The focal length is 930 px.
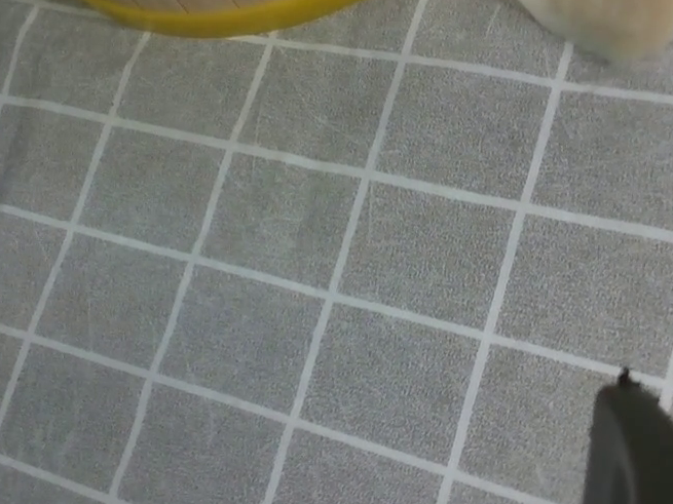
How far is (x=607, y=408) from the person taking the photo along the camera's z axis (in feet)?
0.379

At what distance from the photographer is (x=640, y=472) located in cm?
9.7

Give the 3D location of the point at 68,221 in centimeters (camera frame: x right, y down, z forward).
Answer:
(-9.4, -1.1, 32.2)

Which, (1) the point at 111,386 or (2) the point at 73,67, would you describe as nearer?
(1) the point at 111,386

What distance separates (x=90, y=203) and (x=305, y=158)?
79 millimetres

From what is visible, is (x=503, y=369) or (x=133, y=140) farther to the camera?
(x=133, y=140)

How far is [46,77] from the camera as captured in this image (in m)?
0.341

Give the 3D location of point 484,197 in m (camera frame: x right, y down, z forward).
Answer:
(0.045, -0.017, 0.284)

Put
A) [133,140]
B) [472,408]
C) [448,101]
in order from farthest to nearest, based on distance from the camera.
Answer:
[133,140] → [448,101] → [472,408]

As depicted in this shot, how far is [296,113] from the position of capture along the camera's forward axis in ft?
1.013

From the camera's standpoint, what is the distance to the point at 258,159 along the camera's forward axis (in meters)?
0.308

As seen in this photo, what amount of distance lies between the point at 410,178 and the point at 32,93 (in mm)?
150

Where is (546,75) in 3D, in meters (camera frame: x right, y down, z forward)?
(0.064, -0.054, 0.290)

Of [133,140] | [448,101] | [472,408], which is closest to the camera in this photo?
[472,408]

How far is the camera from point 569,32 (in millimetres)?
289

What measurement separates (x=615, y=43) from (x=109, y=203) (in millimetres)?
172

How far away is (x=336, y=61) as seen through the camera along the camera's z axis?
0.311m

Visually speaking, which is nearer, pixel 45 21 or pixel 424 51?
pixel 424 51

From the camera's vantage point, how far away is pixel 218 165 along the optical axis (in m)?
0.312

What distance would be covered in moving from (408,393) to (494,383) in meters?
0.025

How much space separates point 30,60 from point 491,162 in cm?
17.9

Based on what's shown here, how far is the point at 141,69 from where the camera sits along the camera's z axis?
1.085 feet

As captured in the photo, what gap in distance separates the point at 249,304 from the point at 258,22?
98mm
